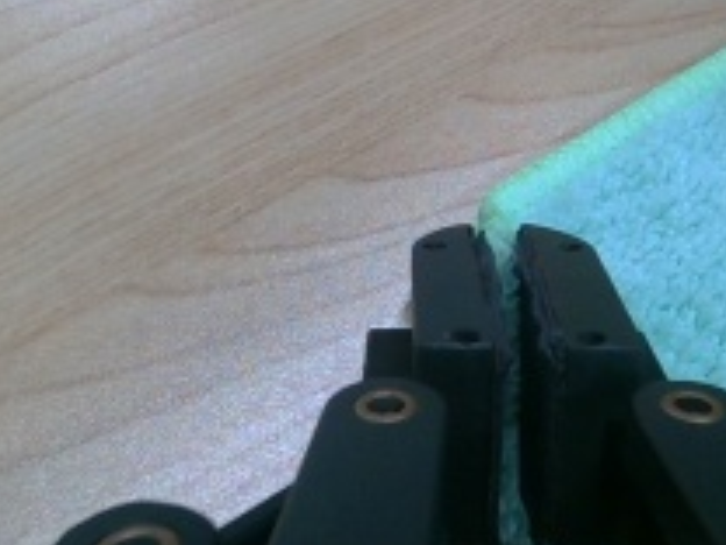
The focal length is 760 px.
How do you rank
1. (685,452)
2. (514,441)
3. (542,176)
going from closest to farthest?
(685,452) < (514,441) < (542,176)

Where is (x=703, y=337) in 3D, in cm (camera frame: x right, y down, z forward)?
(4.8, 0.9, 10.1)

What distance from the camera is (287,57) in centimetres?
13.6

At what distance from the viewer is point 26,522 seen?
10.0 centimetres

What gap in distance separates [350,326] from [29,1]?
0.267 ft

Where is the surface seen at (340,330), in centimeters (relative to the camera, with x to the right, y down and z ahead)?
(-0.3, 0.9, 11.3)

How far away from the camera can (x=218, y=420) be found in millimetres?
107

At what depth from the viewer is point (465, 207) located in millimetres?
124

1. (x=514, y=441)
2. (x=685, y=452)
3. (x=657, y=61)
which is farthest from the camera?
(x=657, y=61)

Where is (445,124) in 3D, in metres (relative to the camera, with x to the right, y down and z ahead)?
(0.014, -0.026, 0.131)

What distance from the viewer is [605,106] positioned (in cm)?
13.5

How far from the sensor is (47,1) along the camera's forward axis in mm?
139

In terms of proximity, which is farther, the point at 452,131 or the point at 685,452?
the point at 452,131

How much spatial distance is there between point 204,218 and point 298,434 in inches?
1.48

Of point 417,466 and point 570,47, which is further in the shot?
point 570,47

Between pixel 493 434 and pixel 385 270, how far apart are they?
0.044 meters

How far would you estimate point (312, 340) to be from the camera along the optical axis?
0.370ft

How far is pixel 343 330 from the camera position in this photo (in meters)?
0.114

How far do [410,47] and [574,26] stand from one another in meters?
0.033

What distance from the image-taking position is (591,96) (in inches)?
5.35

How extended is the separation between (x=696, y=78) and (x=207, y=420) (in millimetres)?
97

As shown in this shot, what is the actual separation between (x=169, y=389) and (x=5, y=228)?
36 millimetres

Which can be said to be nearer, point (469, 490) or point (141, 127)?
point (469, 490)
